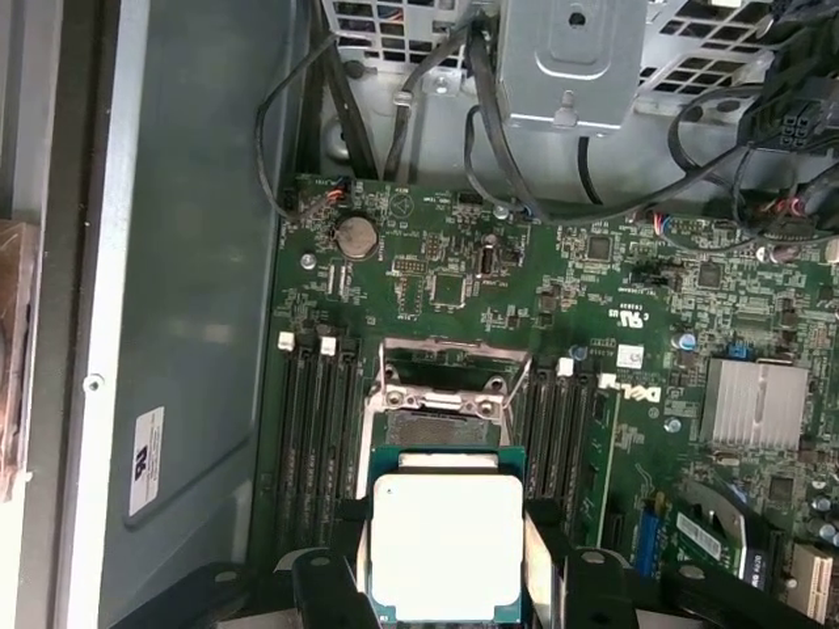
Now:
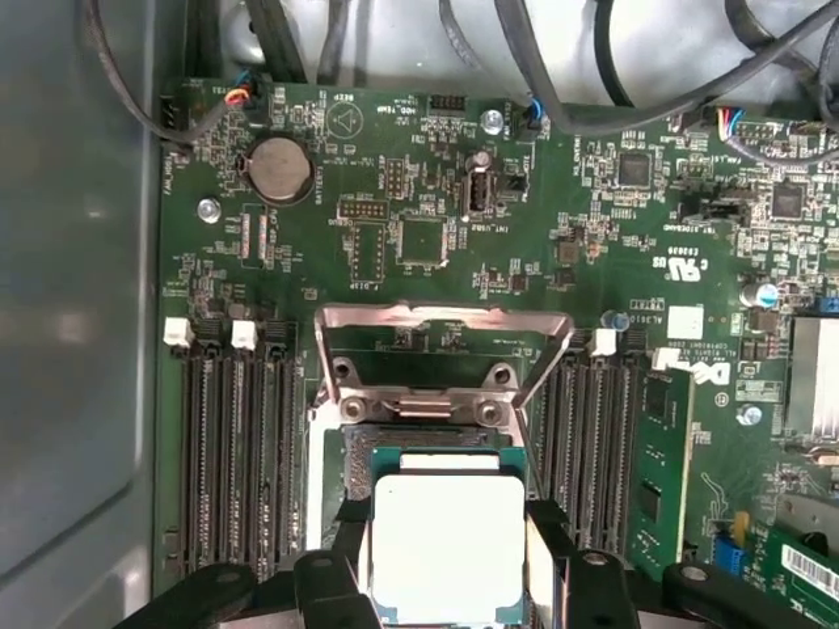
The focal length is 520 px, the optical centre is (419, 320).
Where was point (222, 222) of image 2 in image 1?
[316, 269]
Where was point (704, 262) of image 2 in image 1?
[646, 315]
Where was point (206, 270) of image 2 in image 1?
[303, 300]
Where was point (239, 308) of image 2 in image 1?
[323, 327]
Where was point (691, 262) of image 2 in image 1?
[636, 314]
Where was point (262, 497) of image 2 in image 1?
[330, 454]
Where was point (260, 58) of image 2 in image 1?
[346, 156]
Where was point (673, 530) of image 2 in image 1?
[601, 495]
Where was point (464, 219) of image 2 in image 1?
[478, 276]
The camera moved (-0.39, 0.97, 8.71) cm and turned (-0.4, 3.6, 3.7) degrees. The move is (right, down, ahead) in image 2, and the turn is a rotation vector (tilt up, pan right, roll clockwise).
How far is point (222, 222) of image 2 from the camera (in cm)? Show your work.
Match in image 1: (316, 269)
Lens distortion: small
Corrected for the turn = (316, 269) rotated by (0.4, -3.6, -3.7) degrees = (278, 272)
Shift in x = 278 - 222 = 56 px
Pixels from centre = 278 - 419 = -141 px
Depth = (focal length * move right - pixels from centre * move ahead) / shift = (520 * (-0.39) - (-141) * 8.71) / 56 = (-202.8 - (-1228.11)) / 56 = 1025.31 / 56 = 18.3 cm
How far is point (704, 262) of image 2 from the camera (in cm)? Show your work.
Match in image 1: (646, 315)
Lens distortion: small
Corrected for the turn = (646, 315) rotated by (0.4, -3.6, -3.7) degrees = (607, 298)
Shift in x = 607 - 704 = -97 px
Pixels from centre = 607 - 419 = 188 px
Depth = (focal length * move right - pixels from centre * move ahead) / shift = (520 * (-0.39) - 188 * 8.71) / (-97) = (-202.8 - 1637.48) / (-97) = -1840.28 / (-97) = 19.0 cm
